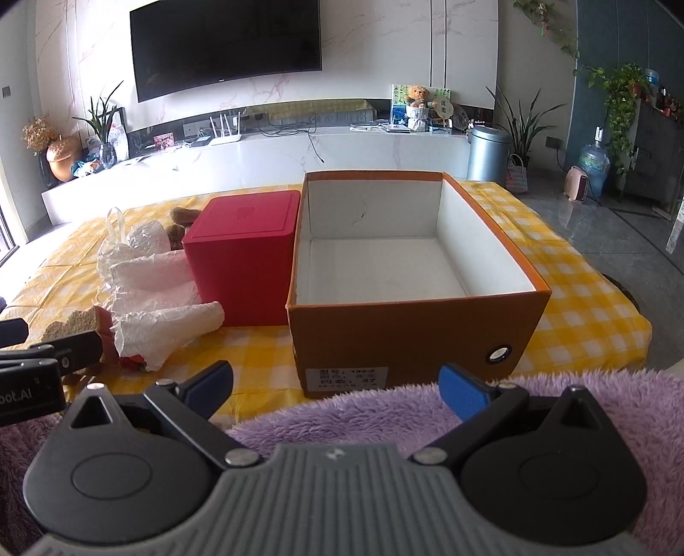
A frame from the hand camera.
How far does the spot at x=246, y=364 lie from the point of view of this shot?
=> roughly 12.2 inches
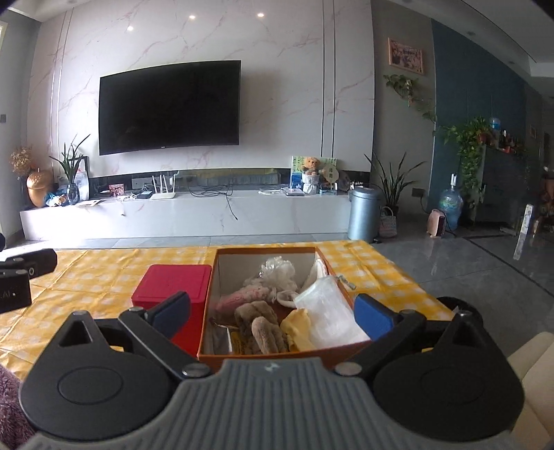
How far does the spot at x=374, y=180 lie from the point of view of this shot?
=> roughly 86.6 inches
